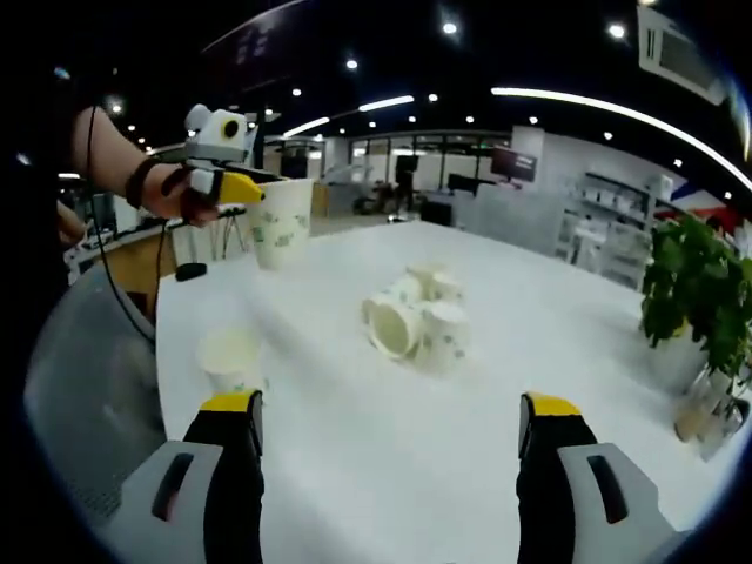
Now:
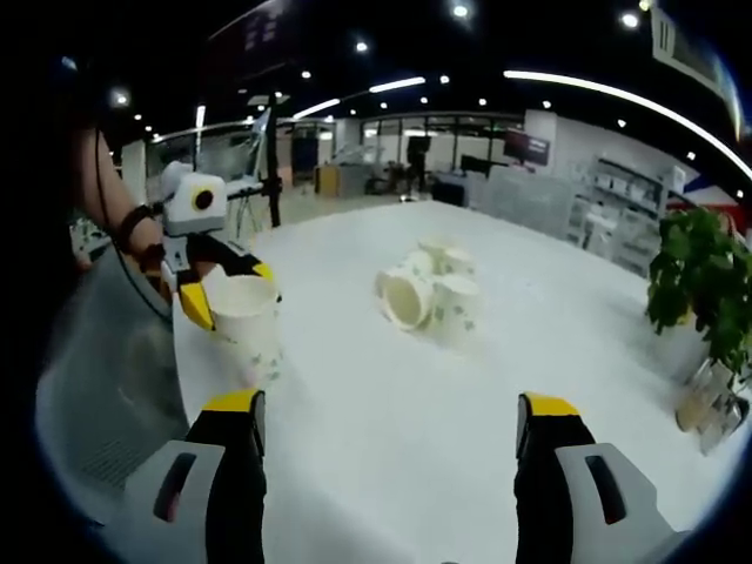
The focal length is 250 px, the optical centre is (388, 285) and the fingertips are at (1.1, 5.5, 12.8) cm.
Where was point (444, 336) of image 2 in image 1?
[433, 365]
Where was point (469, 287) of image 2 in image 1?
[459, 315]
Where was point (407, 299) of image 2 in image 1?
[394, 327]
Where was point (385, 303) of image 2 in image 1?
[372, 331]
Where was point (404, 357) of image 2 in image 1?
[392, 388]
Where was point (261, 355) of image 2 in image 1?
[244, 384]
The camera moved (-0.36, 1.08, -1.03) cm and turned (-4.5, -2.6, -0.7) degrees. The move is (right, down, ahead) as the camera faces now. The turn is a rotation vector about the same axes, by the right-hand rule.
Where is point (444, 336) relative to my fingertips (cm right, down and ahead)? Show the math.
In image 1: (433, 365)
Lens distortion: small
Corrected for the turn = (433, 365) rotated by (4.5, 2.6, 0.7) degrees = (443, 345)
Disparity in y = 345 - 336 = 9 px, too small to triangulate
Estimated depth ~ 31.0 cm
Right of the camera ~ 7.3 cm
Down from the camera ~ 6.5 cm
Offset = (right, down, depth) - fingertips = (7.3, 6.5, 31.0) - (1.1, 5.5, 12.8) = (6.2, 1.0, 18.2) cm
If I closed now, would that point be between the fingertips? no
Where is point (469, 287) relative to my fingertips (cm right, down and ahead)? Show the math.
In image 1: (459, 315)
Lens distortion: small
Corrected for the turn = (459, 315) rotated by (4.5, 2.6, 0.7) degrees = (471, 296)
Disparity in y = 296 - 287 = 9 px, too small to triangulate
Estimated depth ~ 29.0 cm
Right of the camera ~ 9.8 cm
Down from the camera ~ 0.2 cm
Offset = (right, down, depth) - fingertips = (9.8, 0.2, 29.0) - (1.1, 5.5, 12.8) = (8.7, -5.3, 16.2) cm
If I closed now, would that point be between the fingertips? no
